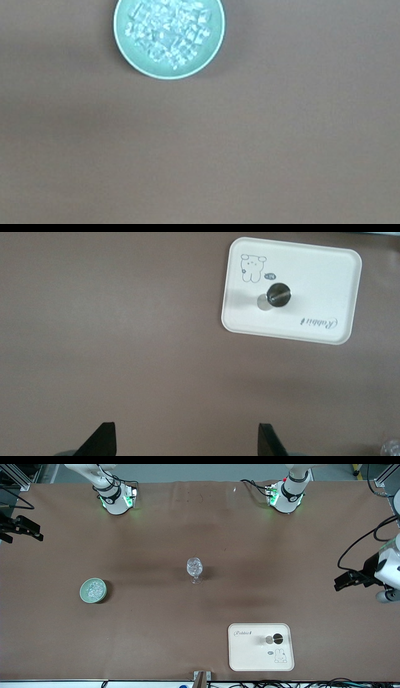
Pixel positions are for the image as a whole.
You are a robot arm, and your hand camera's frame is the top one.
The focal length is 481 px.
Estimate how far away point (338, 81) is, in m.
0.655
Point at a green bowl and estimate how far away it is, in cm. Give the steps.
Position in the image: (171, 26)
Edges: (113, 24), (226, 24)
Size in the image = 226 − 113 = 113 px
True size ≈ 14.1 cm
Distance = focal length × true size ÷ size in the image = 481 × 14.1 ÷ 113 = 60.0 cm
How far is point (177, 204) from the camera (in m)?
0.684
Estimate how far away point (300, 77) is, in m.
0.653
